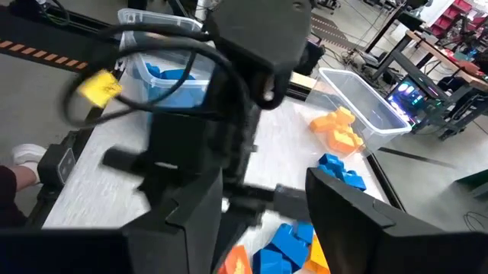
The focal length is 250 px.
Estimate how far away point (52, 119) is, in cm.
140.6
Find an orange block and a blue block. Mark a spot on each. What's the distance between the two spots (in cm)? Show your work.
Orange block: at (236, 262), depth: about 36.1 cm
Blue block: at (285, 243), depth: about 41.4 cm
Gap across the image: about 8.1 cm
Depth gap = 41.4 - 36.1 = 5.3 cm
Straight-line distance = sqrt(gap across the image^2 + depth gap^2) = sqrt(8.1^2 + 5.3^2) = 9.7 cm
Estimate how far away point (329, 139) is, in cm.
70.7
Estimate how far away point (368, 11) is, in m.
4.699
